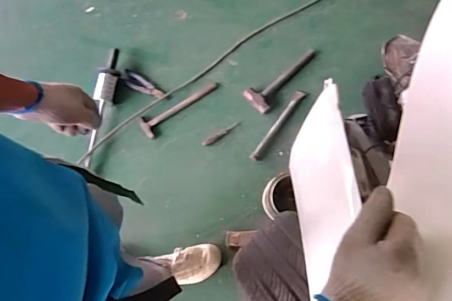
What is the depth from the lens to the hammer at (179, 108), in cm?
149.9
